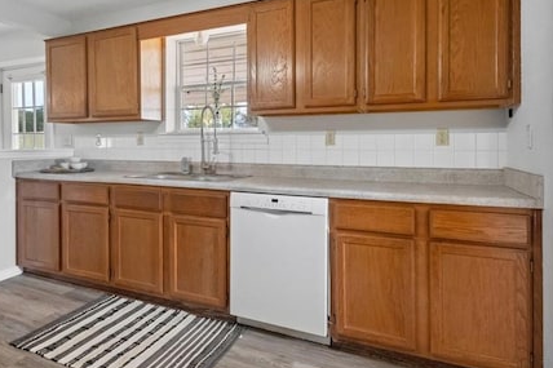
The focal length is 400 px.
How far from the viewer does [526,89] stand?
215 cm

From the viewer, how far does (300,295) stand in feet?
7.81

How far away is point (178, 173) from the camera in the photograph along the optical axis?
3.37m

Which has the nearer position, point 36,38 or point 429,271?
point 429,271

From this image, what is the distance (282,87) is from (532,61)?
4.51ft

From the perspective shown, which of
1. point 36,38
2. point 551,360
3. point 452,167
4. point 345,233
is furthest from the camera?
point 36,38

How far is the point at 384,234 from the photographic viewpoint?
7.28ft

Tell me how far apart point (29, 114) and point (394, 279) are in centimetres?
423

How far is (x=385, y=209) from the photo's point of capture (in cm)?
220

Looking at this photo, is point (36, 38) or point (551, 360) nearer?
point (551, 360)

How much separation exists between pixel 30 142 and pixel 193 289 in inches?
118

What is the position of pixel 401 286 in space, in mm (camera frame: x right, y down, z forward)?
(638, 529, 2207)

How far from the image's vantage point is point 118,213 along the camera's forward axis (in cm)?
289

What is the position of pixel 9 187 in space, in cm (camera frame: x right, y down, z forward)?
(-234, 4, 323)

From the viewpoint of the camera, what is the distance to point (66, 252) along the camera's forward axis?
10.2 ft

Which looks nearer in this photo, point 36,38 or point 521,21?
point 521,21

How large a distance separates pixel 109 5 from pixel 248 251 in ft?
8.66

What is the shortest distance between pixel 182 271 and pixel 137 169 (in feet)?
4.42

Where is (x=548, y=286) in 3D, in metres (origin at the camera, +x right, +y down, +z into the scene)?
(1.15, 0.43, 1.88)

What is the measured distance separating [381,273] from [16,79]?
14.7 feet

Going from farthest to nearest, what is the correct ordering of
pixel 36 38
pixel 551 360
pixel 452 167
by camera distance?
pixel 36 38, pixel 452 167, pixel 551 360

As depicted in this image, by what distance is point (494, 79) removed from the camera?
2.29m

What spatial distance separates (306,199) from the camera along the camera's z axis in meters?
2.32
